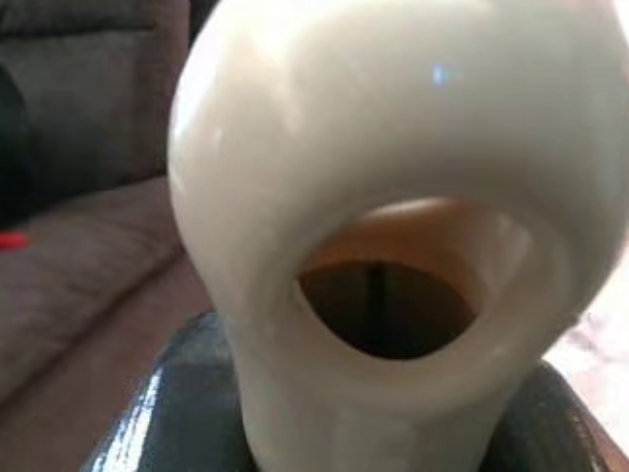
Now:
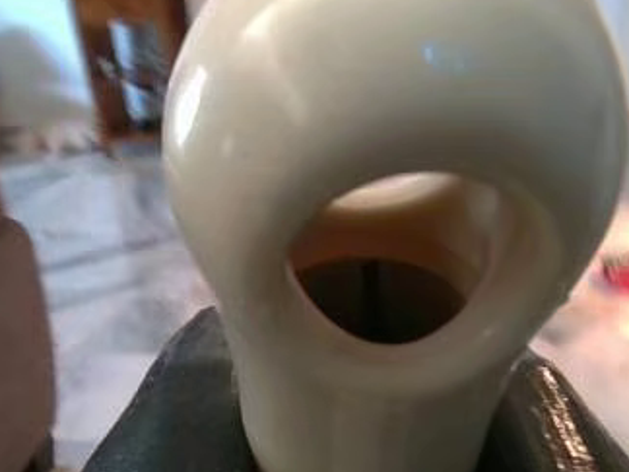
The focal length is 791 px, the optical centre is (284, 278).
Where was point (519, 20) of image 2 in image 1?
moved
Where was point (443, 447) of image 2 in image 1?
on the gripper
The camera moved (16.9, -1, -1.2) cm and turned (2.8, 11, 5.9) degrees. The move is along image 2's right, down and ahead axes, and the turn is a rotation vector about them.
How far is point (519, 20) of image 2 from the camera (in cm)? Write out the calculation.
Same point in image 1: it moved, so can't triangulate
Estimated depth: about 6.9 cm
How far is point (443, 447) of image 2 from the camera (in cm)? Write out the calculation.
Same point in image 1: it moves with the camera, so can't triangulate
Estimated depth: about 6.2 cm
